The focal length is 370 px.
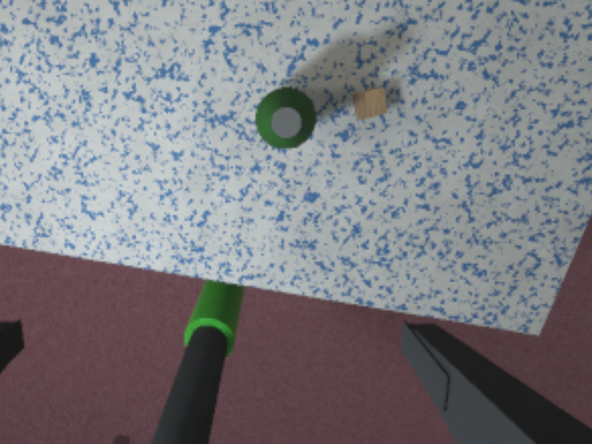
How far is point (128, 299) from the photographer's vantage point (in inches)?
61.04

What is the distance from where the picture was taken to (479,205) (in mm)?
607

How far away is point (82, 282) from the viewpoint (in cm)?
151.6

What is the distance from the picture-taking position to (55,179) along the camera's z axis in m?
0.56

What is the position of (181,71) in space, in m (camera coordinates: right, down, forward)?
(-0.170, -0.221, 0.517)

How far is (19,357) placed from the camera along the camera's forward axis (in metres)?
1.63

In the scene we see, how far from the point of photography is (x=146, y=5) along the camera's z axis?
48.4 cm

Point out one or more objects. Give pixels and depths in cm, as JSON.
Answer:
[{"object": "bottle", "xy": [286, 118], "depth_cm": 37.0}, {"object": "cube", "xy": [370, 104], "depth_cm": 51.4}]

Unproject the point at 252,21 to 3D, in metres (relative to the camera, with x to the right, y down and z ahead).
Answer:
(-0.063, -0.280, 0.501)

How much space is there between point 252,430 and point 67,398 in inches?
35.72

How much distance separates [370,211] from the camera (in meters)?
0.60

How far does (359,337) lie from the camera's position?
1.65m
